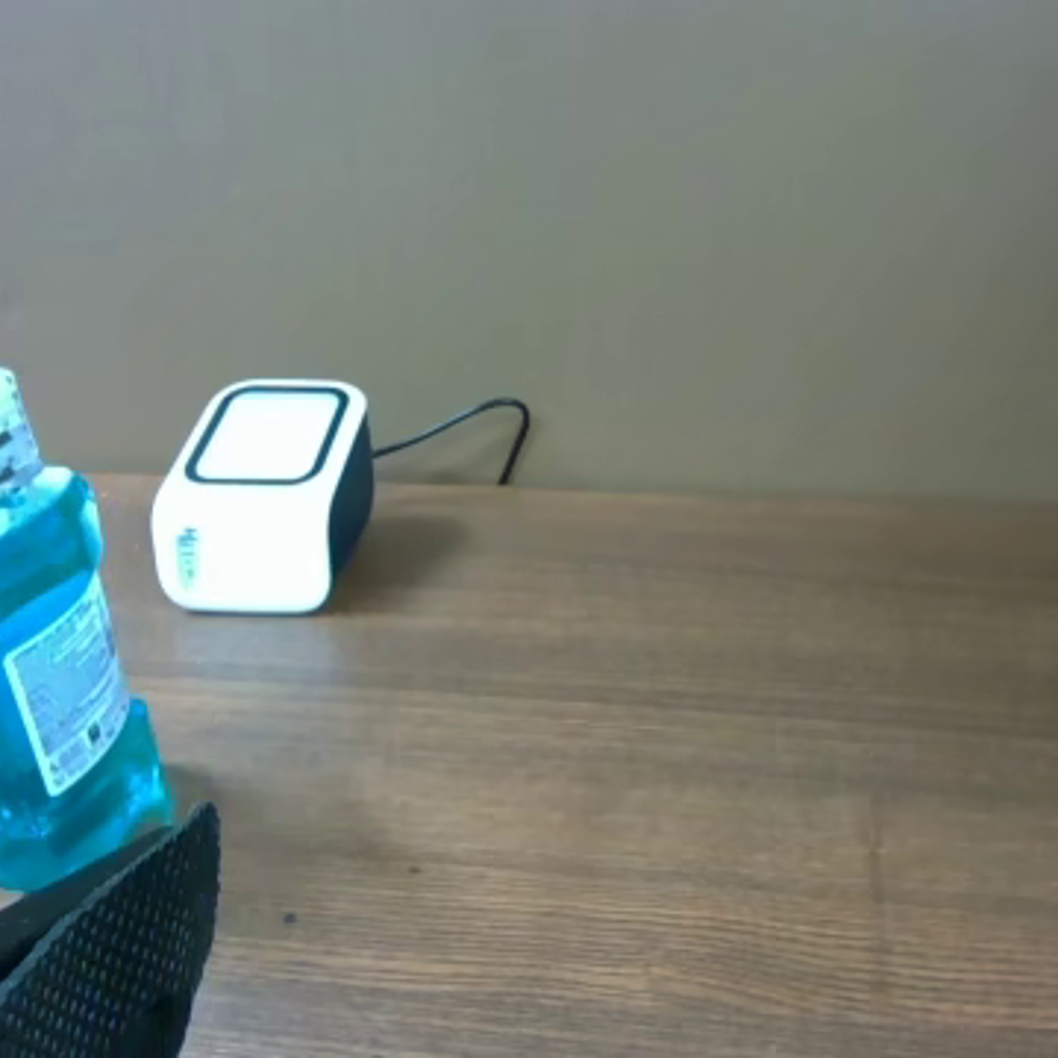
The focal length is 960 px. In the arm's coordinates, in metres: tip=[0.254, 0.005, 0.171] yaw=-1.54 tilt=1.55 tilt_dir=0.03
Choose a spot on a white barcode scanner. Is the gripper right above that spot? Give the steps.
White barcode scanner: at (265, 495)
Spot straight below the gripper: below the picture
Gap right in the picture ≈ -0.202 m
Gap up in the picture ≈ 0.362 m
Picture right, in the arm's axes = (cos(yaw), sin(yaw)) = (cos(-1.54), sin(-1.54)) = (0.031, -1.000)
Picture up, in the arm's axes = (-sin(yaw), cos(yaw)) = (1.000, 0.031)
Move = gap right × picture right + gap up × picture up = -0.202 × (0.031, -1.000) + 0.362 × (1.000, 0.031) = (0.356, 0.213) m
Target = tip + move = (0.254, 0.005) + (0.356, 0.213) = (0.610, 0.218) m
Distance to move = √(0.356² + 0.213²) = 0.415 m
Lined up (within 0.02 m)? 0.415 ≥ 0.02, so no
